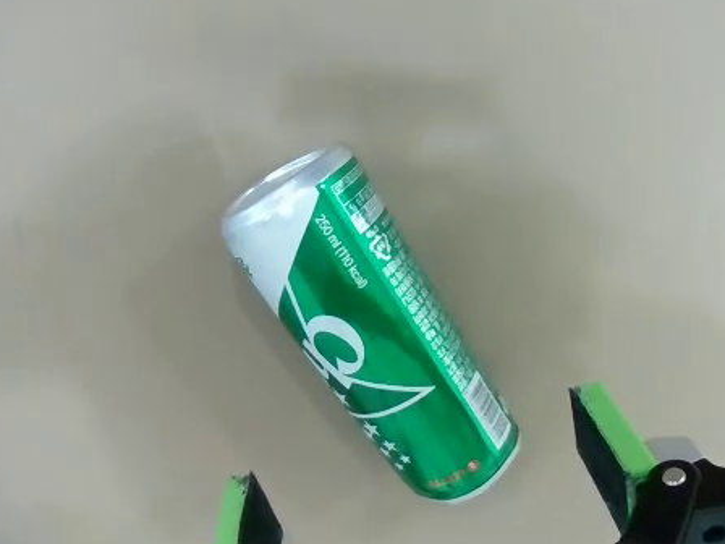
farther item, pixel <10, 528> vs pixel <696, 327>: Pixel <696, 327>.
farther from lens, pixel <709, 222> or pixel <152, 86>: Pixel <709, 222>.
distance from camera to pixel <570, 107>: 0.220 m.
